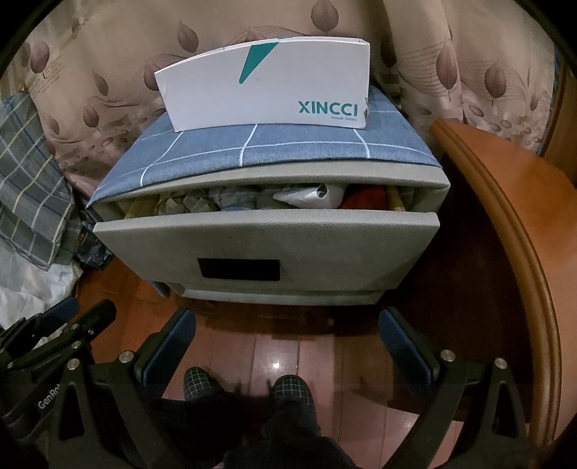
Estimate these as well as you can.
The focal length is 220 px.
Am I right that the spot at (216,386) is closer to the camera than the spot at (301,212), or not? Write 1 for yes and 0 for no.
0

What is the distance between the camera and the spot at (215,226)?
8.1 inches

The spot at (401,161) is how far from the spot at (216,386)?
22.6 inches

Is the spot at (401,161) in front of the spot at (300,125), as seen from the camera? Write 1 for yes and 0 for no.
1

Guess how far the spot at (162,153) is from the lens.
9.9 inches

